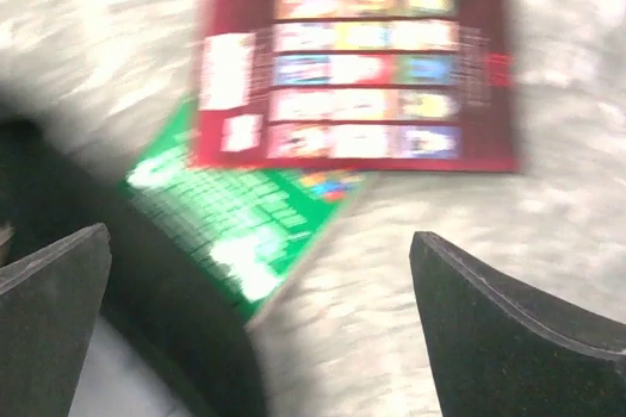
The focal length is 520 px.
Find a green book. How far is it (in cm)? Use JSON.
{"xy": [240, 213], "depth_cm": 32.3}
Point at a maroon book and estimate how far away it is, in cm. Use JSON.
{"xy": [359, 70], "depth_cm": 32.4}
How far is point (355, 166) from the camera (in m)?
0.31
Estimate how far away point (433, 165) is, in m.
0.30
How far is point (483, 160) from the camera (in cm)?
29.8
